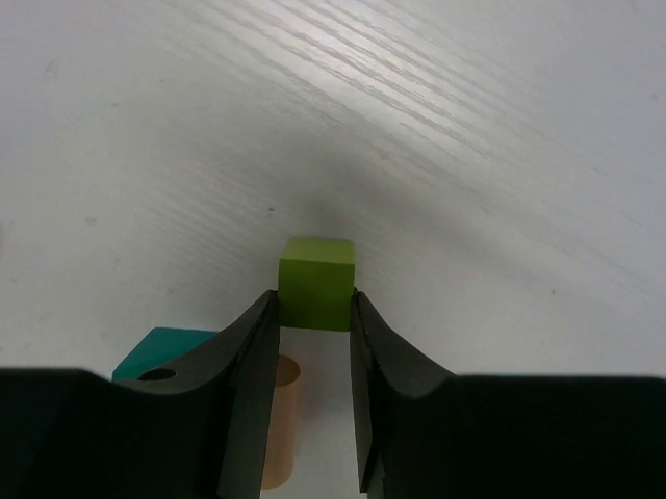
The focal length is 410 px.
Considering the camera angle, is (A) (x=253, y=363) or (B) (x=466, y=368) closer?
(A) (x=253, y=363)

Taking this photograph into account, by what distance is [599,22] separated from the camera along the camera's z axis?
13.4cm

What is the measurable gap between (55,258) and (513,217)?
0.594ft

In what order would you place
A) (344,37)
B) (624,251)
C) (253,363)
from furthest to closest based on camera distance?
(624,251) → (344,37) → (253,363)

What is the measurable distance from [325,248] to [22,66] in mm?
124

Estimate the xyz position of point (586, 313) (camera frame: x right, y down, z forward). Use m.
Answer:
(0.104, 0.024, 0.166)

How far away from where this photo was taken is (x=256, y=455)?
9.5 centimetres

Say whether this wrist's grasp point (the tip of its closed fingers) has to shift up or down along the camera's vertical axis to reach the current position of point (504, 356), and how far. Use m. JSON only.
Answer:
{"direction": "down", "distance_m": 0.026}

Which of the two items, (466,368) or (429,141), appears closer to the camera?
(429,141)

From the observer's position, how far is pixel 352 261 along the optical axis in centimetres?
13.4

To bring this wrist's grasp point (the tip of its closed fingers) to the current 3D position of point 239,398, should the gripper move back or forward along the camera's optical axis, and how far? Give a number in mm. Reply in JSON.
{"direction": "back", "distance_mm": 73}

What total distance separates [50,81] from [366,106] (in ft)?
0.368

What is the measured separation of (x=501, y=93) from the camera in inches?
5.56

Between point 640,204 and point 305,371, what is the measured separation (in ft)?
0.484

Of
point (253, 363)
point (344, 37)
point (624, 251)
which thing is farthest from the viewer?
point (624, 251)

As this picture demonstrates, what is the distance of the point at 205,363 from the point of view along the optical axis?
0.082 meters

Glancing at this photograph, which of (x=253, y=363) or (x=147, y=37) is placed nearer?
(x=253, y=363)

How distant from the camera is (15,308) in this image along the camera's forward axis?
0.169 metres

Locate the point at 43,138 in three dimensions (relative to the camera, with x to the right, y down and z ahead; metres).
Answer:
(-0.107, -0.043, 0.148)

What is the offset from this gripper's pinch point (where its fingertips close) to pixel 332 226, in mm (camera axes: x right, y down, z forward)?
(6, -28, 7)

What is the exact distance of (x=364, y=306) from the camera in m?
0.126

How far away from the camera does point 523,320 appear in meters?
0.167

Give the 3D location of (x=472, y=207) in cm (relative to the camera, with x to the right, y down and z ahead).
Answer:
(5.3, -1.8, 15.3)

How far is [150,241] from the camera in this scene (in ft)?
0.523

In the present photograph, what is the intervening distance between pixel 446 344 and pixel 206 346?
0.111 meters

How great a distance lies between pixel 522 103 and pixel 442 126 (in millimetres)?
29

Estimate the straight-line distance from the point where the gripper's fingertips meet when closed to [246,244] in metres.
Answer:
0.036
